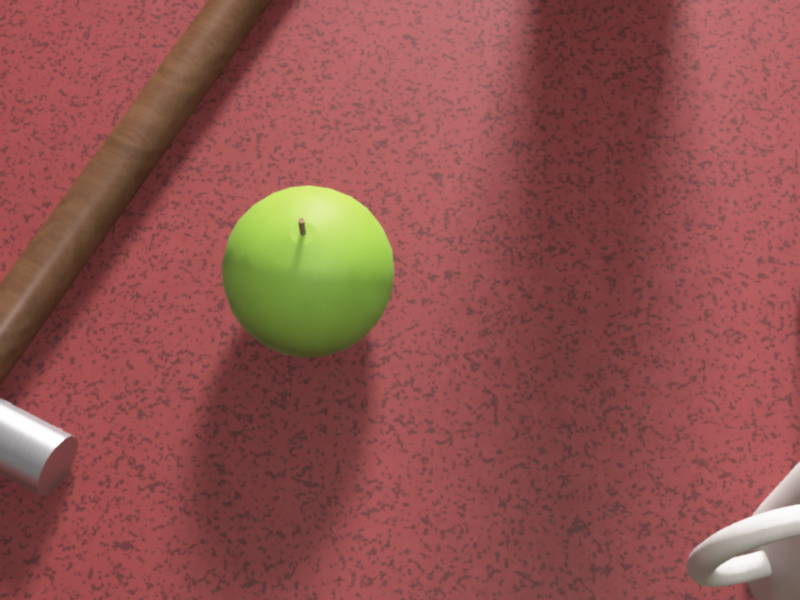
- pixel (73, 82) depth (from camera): 59.6 cm.
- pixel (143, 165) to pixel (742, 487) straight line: 29.6 cm.
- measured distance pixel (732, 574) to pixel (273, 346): 19.9 cm.
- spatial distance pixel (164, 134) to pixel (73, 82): 6.9 cm.
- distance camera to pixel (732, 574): 45.9 cm.
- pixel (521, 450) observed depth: 51.3 cm.
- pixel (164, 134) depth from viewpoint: 56.0 cm.
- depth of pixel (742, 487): 50.6 cm.
